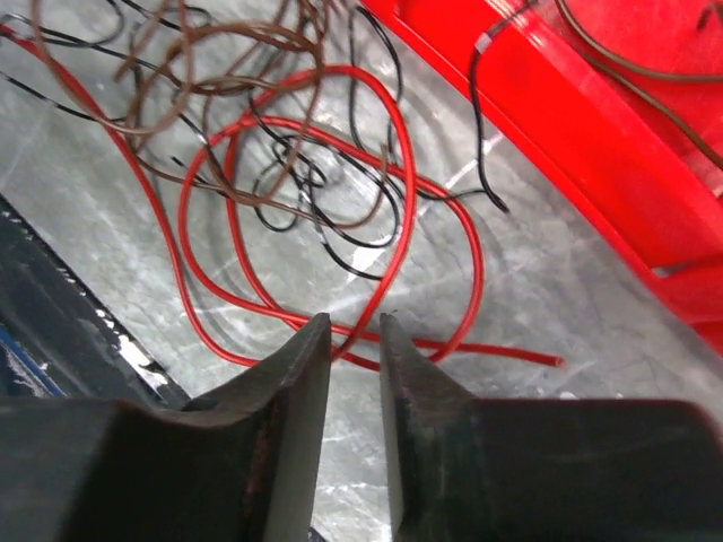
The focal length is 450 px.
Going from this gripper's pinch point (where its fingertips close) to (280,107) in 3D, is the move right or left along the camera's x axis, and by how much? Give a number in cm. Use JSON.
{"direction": "left", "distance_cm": 2.6}

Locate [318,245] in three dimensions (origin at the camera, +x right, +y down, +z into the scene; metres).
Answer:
(-0.019, -0.009, 0.166)

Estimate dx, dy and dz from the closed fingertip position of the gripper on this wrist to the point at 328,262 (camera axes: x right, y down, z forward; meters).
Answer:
(-0.010, -0.021, 0.018)

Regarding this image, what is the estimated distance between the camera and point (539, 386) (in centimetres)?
15.7

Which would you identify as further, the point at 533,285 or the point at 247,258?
the point at 247,258

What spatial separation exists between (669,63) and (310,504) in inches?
5.91

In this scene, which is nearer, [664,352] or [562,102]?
[562,102]

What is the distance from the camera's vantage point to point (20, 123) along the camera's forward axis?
192 mm

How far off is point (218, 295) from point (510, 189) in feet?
0.392

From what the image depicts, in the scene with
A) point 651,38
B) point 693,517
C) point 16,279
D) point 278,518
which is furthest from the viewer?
point 16,279

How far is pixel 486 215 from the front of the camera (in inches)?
5.74

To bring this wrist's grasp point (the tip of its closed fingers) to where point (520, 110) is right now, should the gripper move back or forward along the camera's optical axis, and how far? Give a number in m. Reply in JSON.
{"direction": "back", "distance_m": 0.048}

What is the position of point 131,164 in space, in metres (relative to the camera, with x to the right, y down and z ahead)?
(-0.097, -0.042, 0.178)

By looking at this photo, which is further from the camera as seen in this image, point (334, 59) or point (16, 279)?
point (16, 279)

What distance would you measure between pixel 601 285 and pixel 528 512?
0.130m

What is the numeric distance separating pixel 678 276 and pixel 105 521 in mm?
114

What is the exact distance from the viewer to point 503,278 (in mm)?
150

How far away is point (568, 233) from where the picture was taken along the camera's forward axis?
0.140 metres

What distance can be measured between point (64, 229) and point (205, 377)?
9.4cm

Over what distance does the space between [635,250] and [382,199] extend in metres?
0.080

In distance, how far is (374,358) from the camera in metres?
0.173

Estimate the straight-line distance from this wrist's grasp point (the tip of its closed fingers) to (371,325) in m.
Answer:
0.021

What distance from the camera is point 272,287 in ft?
0.581

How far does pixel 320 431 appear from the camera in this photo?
132mm

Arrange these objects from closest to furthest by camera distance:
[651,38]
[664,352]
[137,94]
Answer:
[651,38]
[664,352]
[137,94]

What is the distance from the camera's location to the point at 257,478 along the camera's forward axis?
63 millimetres

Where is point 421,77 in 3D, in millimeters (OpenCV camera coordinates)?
(16, -61, 140)
